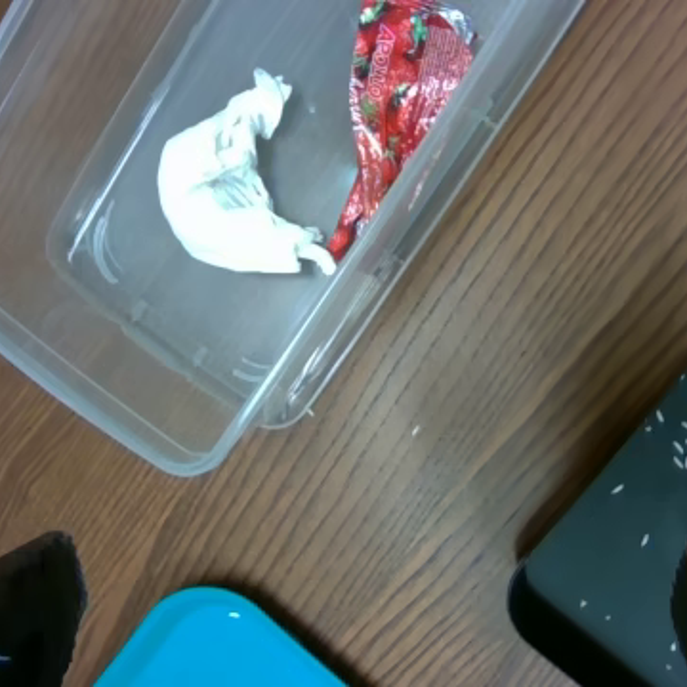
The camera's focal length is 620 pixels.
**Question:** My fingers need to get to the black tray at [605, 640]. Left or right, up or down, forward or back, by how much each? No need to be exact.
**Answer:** right 12cm / down 20cm / forward 15cm

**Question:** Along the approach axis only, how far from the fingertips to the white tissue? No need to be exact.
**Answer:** 23cm

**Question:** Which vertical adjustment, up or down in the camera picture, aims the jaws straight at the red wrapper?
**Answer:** up

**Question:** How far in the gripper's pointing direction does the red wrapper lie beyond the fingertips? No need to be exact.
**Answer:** 25cm

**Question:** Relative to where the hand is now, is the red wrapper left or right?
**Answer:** right

